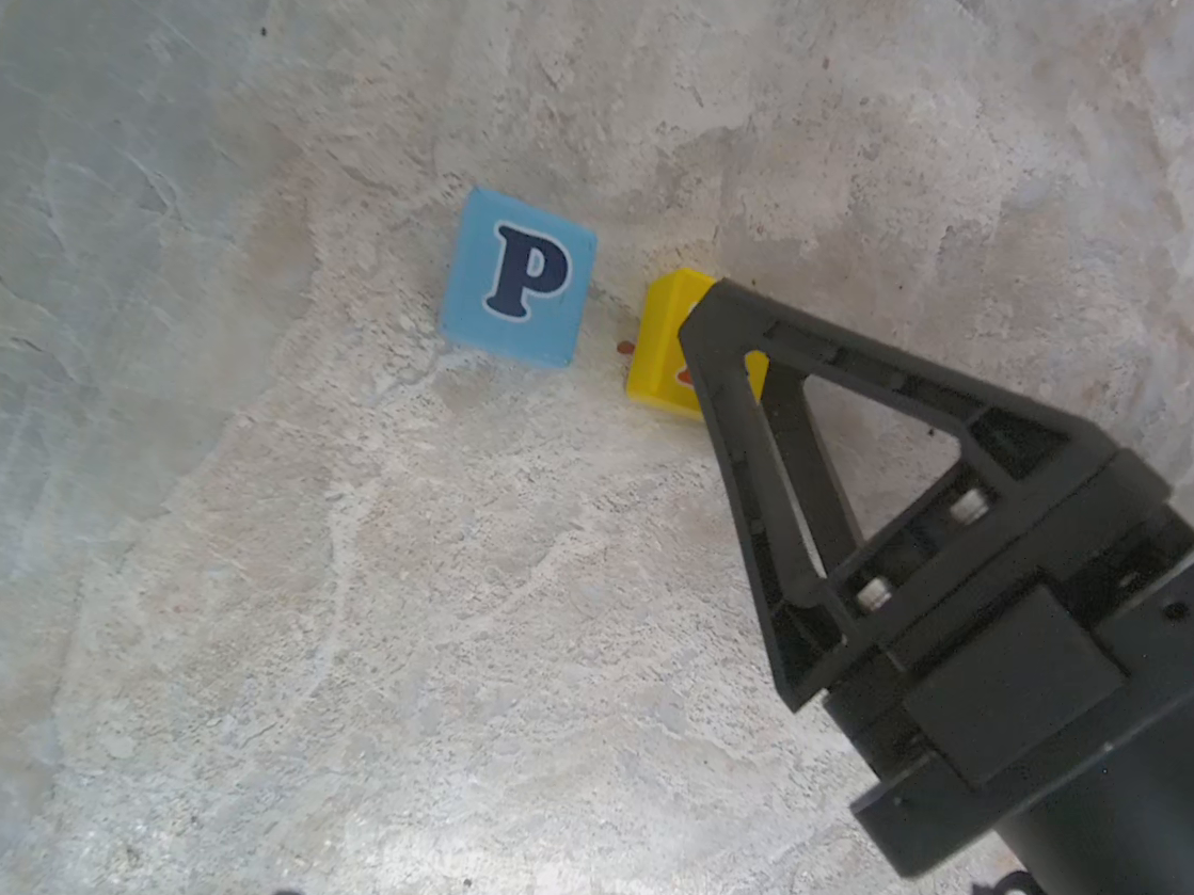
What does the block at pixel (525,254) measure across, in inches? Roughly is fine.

It's about 1 inch across.

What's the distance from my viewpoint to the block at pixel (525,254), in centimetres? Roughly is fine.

About 15 centimetres from the camera.

